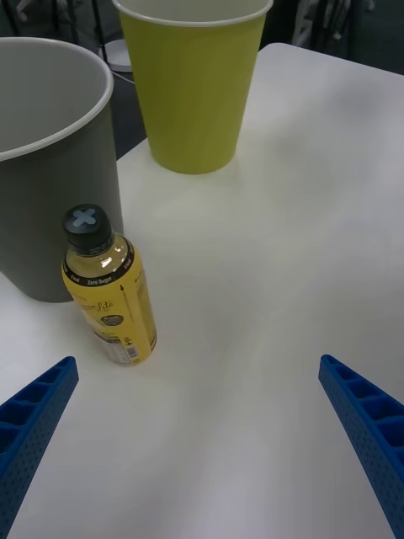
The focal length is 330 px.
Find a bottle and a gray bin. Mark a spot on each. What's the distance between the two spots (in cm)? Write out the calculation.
Bottle: pixel (109, 281), depth ≈ 24.4 cm
Gray bin: pixel (56, 139), depth ≈ 23.9 cm
Gap across the image ≈ 11.0 cm
Depth gap = 24.4 - 23.9 = 0.5 cm
Straight-line distance = sqrt(gap across the image^2 + depth gap^2) = sqrt(11.0^2 + 0.5^2) = 11.0 cm
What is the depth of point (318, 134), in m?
0.654
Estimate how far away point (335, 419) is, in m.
0.348
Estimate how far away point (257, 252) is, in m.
0.475
